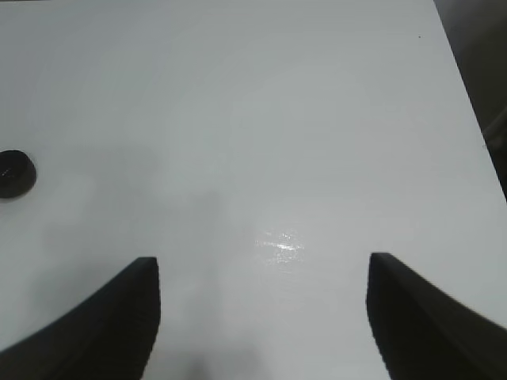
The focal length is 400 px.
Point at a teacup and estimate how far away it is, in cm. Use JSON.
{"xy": [15, 172], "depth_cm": 38.2}
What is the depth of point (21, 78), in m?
0.482
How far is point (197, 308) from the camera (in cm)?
33.8
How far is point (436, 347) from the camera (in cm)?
7.9
